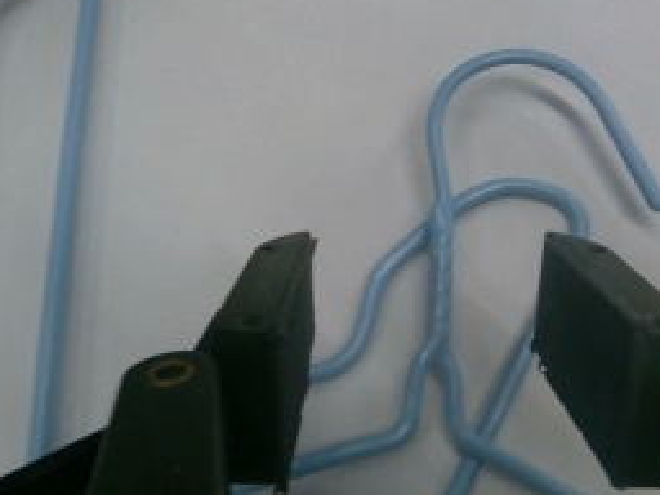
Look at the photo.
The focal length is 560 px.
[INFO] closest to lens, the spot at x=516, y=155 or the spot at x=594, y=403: spot at x=594, y=403
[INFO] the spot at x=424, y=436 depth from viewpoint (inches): 5.0
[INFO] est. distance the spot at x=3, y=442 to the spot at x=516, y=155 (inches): 5.8
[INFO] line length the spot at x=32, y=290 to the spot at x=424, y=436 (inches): 4.2
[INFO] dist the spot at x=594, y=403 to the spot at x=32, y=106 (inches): 6.6
